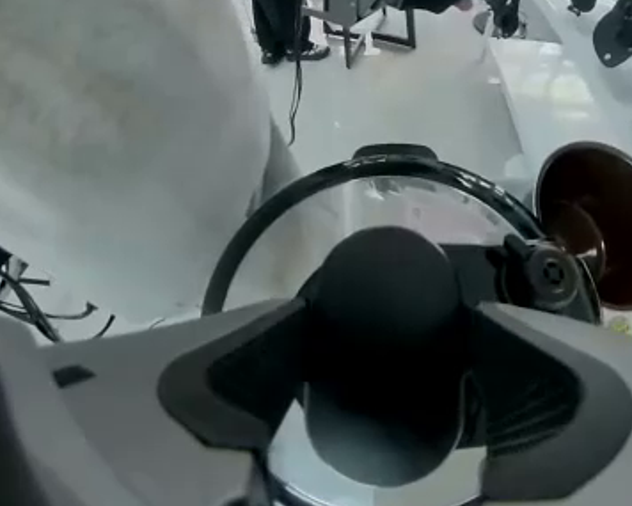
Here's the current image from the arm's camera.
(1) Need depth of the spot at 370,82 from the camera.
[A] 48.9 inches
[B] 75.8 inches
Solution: [A]
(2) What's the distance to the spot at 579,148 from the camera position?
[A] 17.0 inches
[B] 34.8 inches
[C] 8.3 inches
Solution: [C]
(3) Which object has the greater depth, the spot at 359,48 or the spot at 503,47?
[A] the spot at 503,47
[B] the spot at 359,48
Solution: [B]
